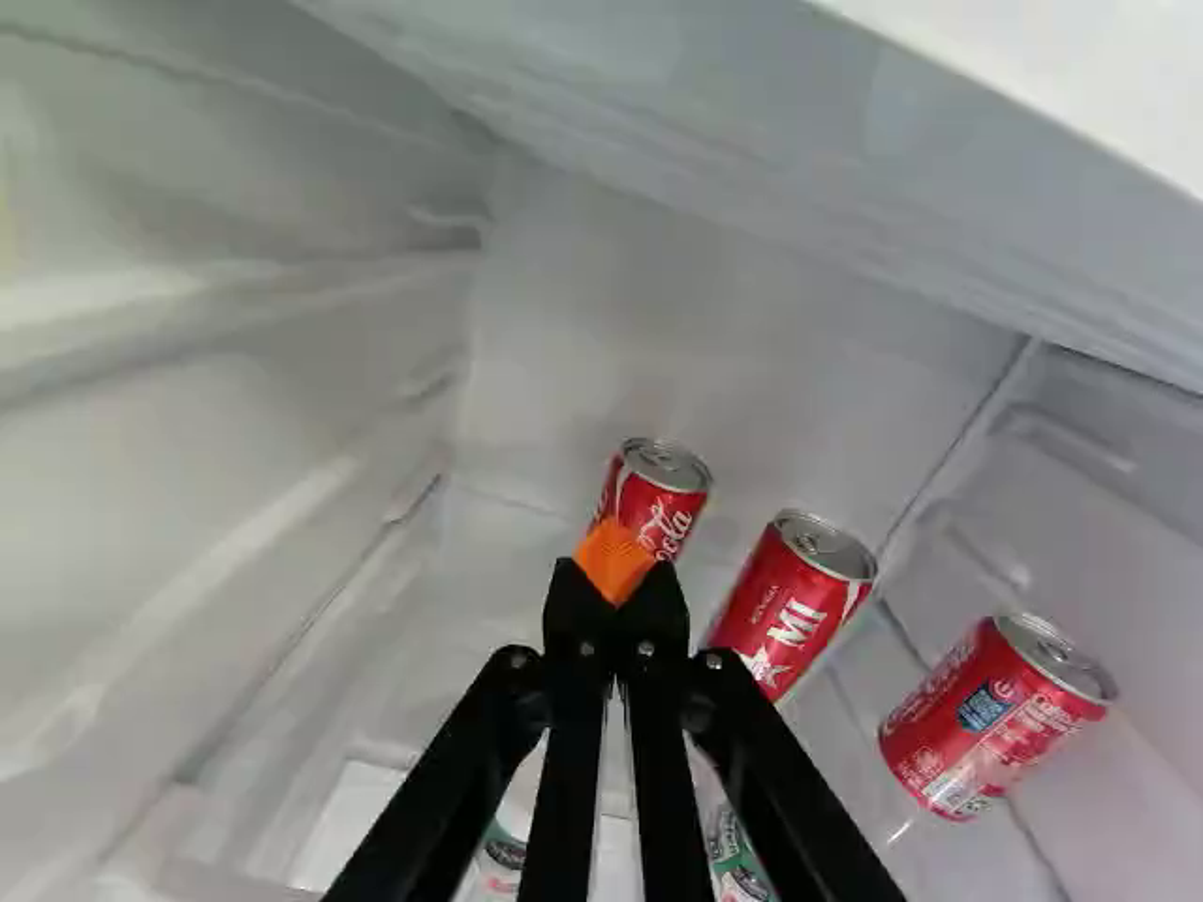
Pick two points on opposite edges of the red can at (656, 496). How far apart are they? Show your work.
True size ≈ 5.2 cm
Edges: (610, 472), (696, 517)
Size in the image = √((696 - 610)² + (517 - 472)²) = 97 px
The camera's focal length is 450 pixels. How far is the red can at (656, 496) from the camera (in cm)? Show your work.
Distance = focal length × true size / size in the image = 450 × 5.2 / 97 = 24.1 cm
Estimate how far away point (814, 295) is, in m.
0.290
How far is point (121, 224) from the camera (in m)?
0.084
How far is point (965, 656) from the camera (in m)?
0.219
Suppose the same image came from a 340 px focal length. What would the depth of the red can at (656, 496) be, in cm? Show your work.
Distance = focal length × true size / size in the image = 340 × 5.2 / 97 = 18.2 cm
